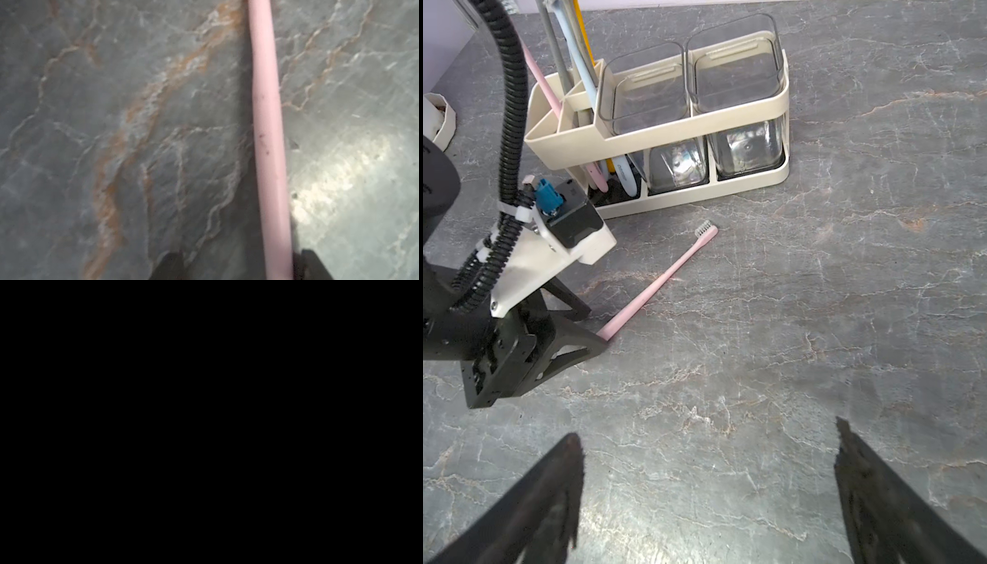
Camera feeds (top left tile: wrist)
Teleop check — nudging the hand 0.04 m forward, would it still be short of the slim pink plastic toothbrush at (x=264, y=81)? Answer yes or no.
no
